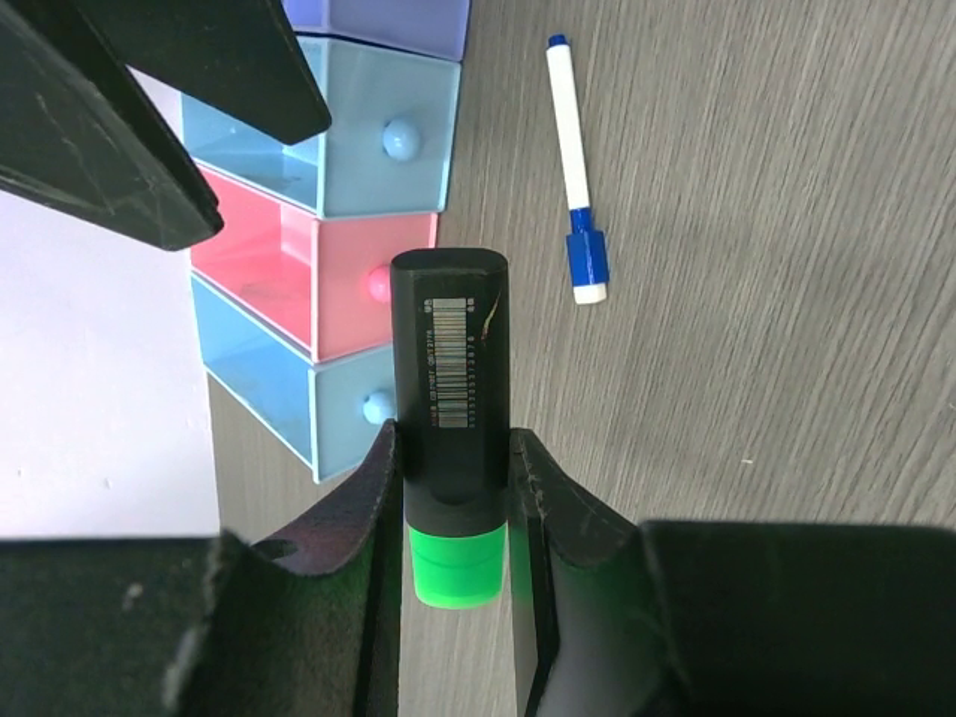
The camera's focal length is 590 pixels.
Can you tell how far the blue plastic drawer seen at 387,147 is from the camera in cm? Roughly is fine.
roughly 27 cm
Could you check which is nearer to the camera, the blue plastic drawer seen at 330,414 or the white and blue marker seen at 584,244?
the white and blue marker
